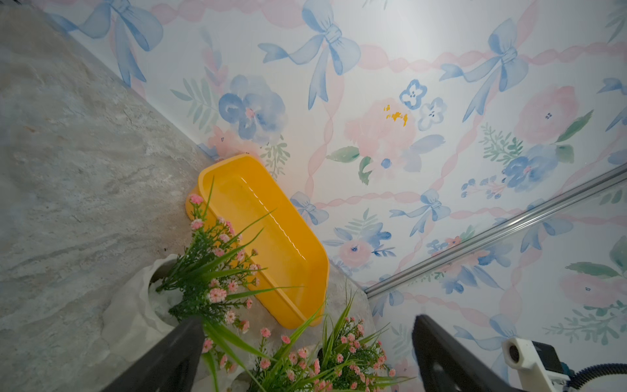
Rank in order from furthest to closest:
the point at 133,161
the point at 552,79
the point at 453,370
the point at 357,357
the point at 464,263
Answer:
the point at 464,263 > the point at 552,79 > the point at 133,161 > the point at 357,357 > the point at 453,370

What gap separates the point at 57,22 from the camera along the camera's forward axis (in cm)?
39.2

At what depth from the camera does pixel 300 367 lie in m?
0.226

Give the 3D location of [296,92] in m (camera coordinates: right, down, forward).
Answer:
(-0.028, -0.225, 0.494)

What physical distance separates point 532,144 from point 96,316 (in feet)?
3.227

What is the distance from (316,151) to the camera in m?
0.578

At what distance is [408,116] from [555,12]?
334mm

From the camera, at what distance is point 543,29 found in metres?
0.474

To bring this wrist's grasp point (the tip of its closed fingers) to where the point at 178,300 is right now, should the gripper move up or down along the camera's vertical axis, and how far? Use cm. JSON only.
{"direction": "down", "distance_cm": 5.5}

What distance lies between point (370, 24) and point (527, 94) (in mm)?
442

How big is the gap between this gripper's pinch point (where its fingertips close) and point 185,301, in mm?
197

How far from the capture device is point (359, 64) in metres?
0.474

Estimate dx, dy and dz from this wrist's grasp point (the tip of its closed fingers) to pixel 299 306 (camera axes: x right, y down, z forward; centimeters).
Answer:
(-2.1, 17.7, 40.2)

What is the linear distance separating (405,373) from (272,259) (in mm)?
611

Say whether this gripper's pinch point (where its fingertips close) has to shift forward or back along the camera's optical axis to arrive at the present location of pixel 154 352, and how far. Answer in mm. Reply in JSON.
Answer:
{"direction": "back", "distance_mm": 26}

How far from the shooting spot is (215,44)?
43.2 centimetres

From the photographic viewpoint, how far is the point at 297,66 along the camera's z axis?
46.5 cm

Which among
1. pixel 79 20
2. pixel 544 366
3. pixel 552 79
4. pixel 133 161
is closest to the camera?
pixel 544 366

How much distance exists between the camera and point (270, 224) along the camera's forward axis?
1.910ft

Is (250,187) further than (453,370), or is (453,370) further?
(250,187)

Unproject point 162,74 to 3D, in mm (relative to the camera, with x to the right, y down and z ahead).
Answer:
(-301, -241, 451)

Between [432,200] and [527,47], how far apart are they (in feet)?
1.310

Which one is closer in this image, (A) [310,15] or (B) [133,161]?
(B) [133,161]

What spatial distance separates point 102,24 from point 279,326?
624mm

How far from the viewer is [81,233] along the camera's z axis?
0.259 m

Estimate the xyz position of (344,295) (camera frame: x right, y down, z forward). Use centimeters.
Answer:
(11.5, 29.6, 72.2)

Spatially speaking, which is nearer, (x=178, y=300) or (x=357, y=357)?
(x=178, y=300)
